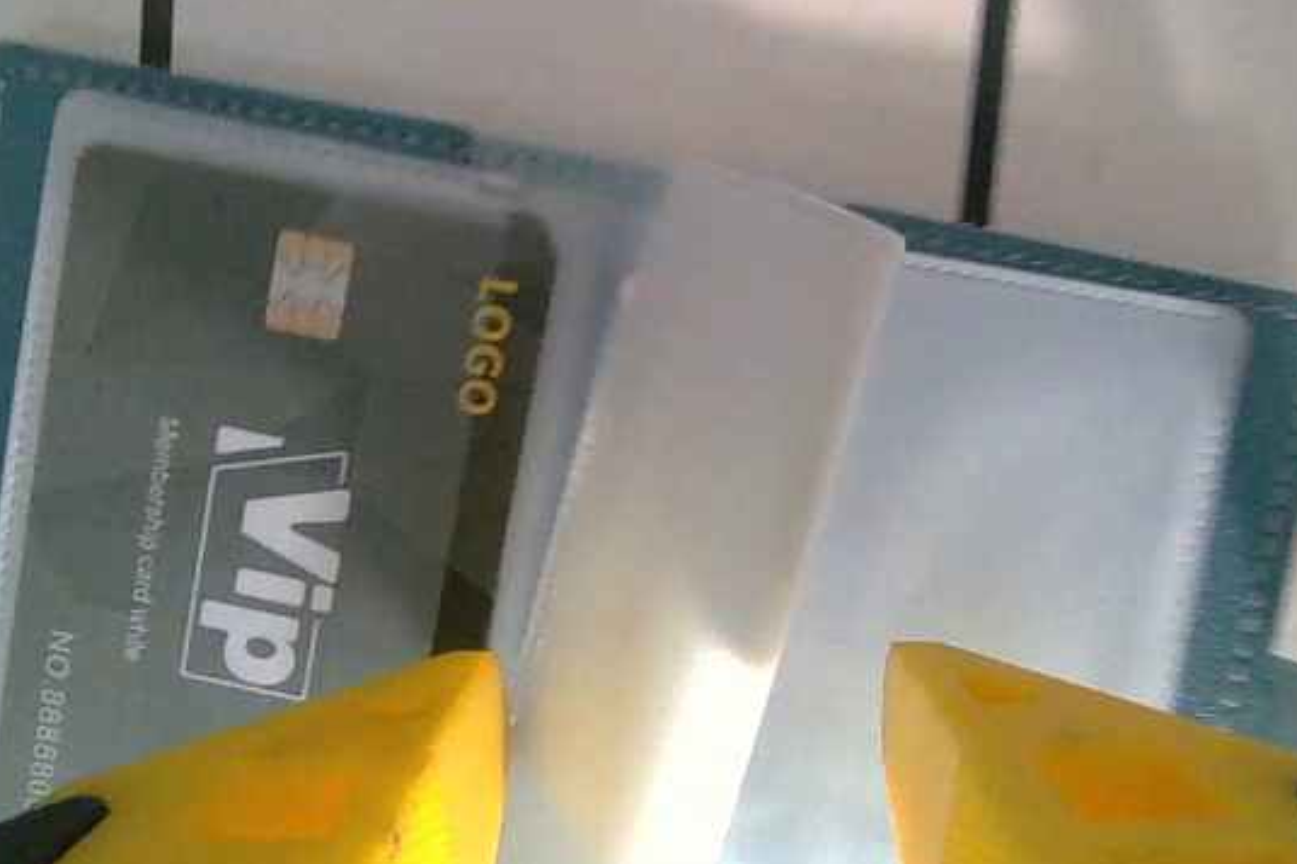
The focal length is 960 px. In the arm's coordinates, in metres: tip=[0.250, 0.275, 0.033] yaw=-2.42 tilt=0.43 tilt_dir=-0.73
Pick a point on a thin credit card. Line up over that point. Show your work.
Thin credit card: at (289, 386)
Going straight down, the gripper lands at: (696, 670)
Error right in the picture ≈ -0.045 m
Error up in the picture ≈ 0.031 m
Picture right, in the arm's axes = (cos(yaw), sin(yaw)) = (cos(-2.42), sin(-2.42)) = (-0.751, -0.661)
Picture up, in the arm's axes = (-sin(yaw), cos(yaw)) = (0.661, -0.751)
Move = error right × picture right + error up × picture up = -0.045 × (-0.751, -0.661) + 0.031 × (0.661, -0.751) = (0.054, 0.006) m
Target = tip + move = (0.250, 0.275) + (0.054, 0.006) = (0.304, 0.281) m
Length of the move = √(0.054² + 0.006²) = 0.054 m
Lined up to begin with (within 0.02 m)? 0.054 ≥ 0.02, so no
